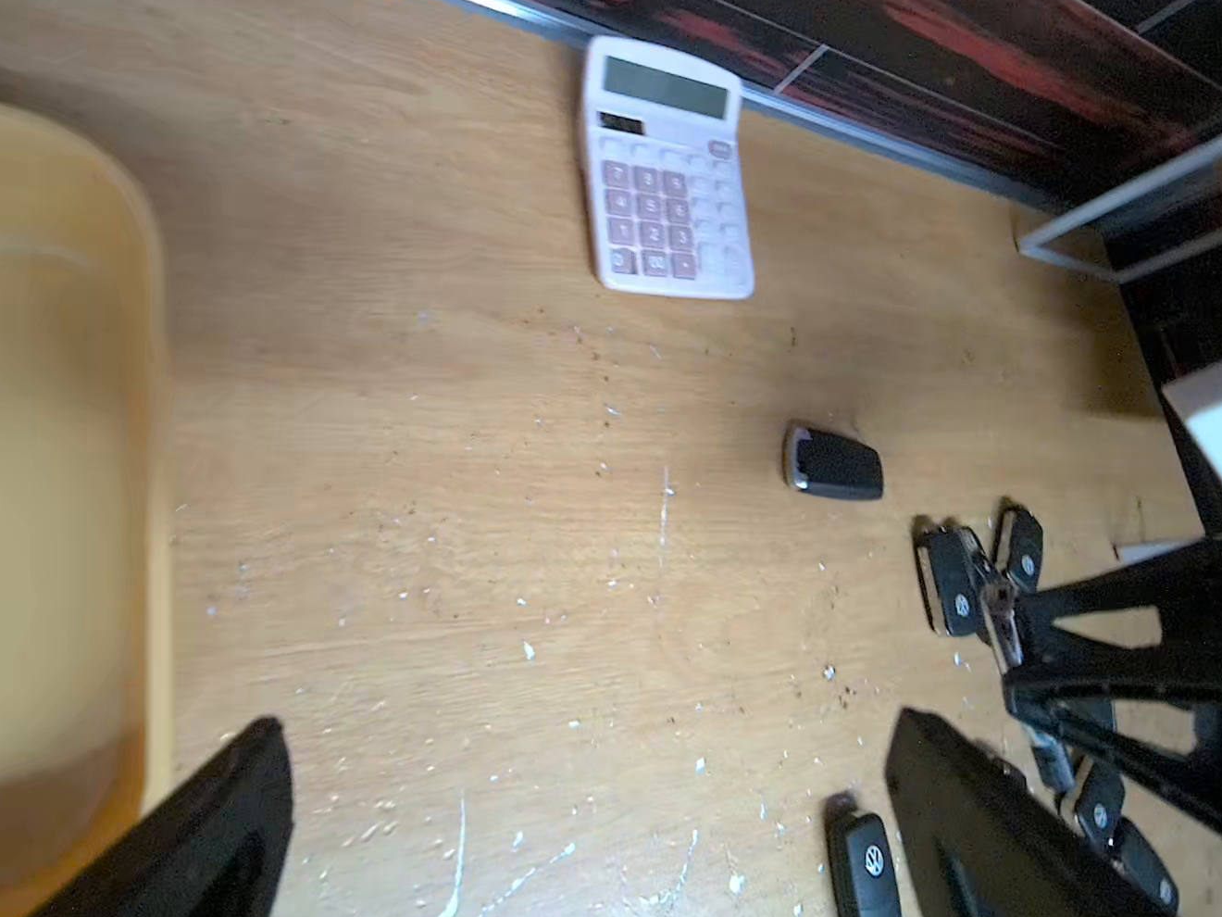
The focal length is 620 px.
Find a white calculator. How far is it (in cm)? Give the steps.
Pixel: (663, 101)
Edges: (656, 45), (672, 296)
Size in pixels = sqrt((672 - 656)^2 + (296 - 45)^2) = 252 px
Physical size ≈ 15.6 cm
Depth = focal length * physical size / size in pixels = 620 * 15.6 / 252 = 38.4 cm
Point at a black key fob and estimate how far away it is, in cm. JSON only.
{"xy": [829, 464], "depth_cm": 40.5}
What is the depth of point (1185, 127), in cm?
62.2
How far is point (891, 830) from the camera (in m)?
0.359
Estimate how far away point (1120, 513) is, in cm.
58.9
